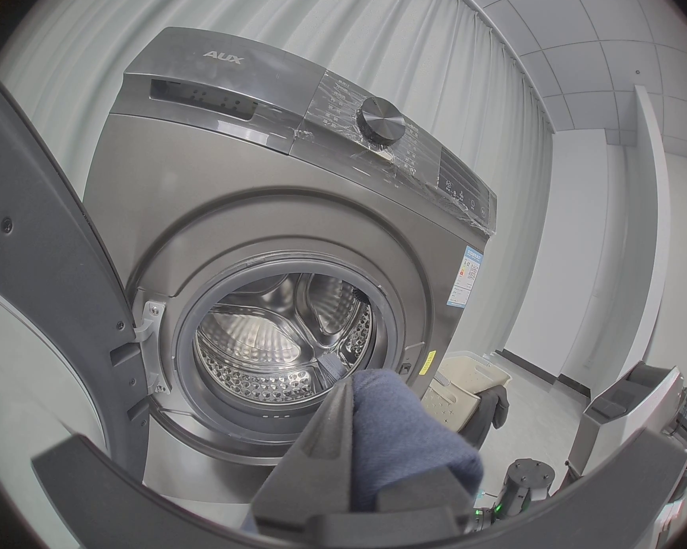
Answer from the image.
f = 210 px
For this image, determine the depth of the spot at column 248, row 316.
Around 51.8 cm.

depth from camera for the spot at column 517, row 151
Around 113.6 cm.

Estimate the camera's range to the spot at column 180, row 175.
Around 15.6 cm.

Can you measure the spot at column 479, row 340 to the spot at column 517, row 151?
Around 166.2 cm.

